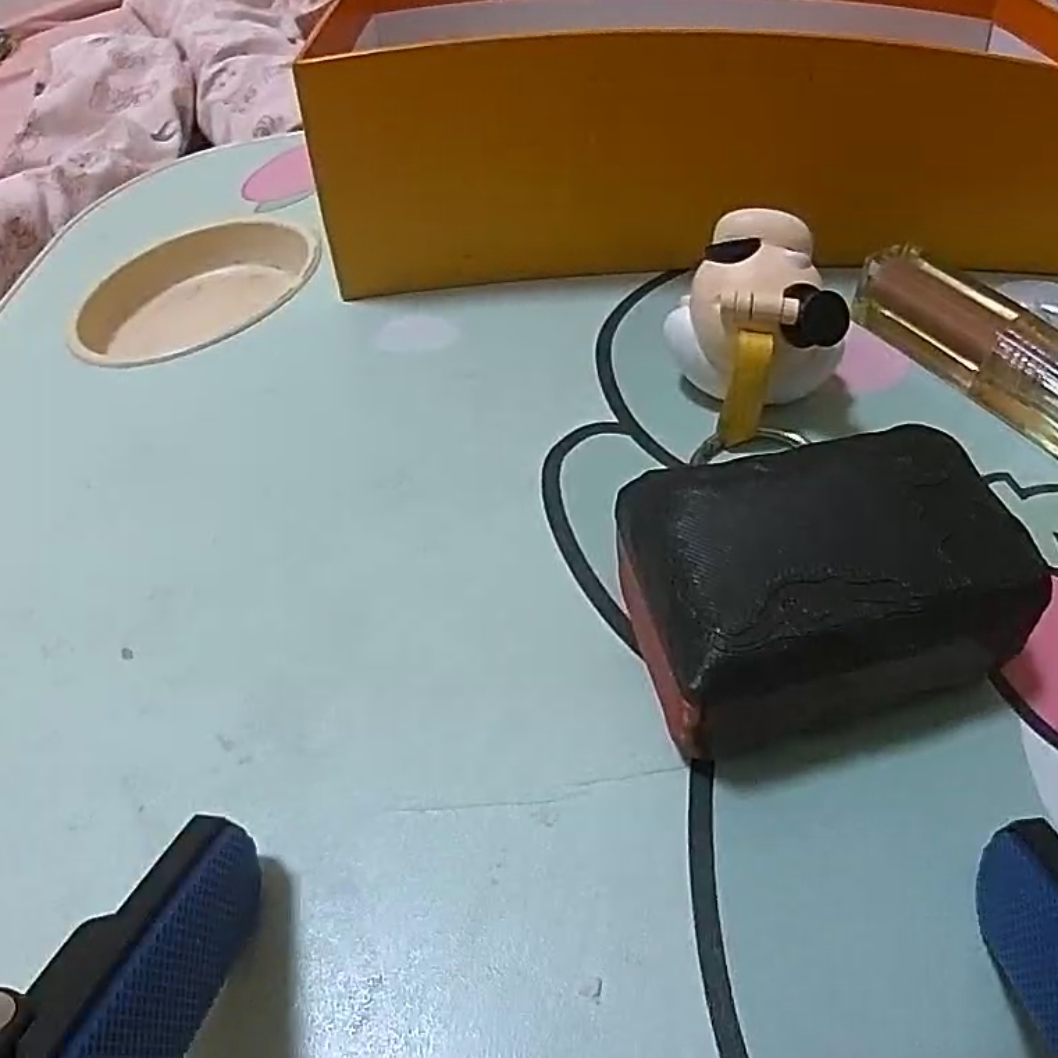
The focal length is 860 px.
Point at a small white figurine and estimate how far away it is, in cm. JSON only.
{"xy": [755, 277], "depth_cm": 15.2}
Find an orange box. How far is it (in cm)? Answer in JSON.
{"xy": [508, 113], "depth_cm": 16.7}
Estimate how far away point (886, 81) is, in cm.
16.7
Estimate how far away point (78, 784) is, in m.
0.120
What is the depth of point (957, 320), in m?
0.176
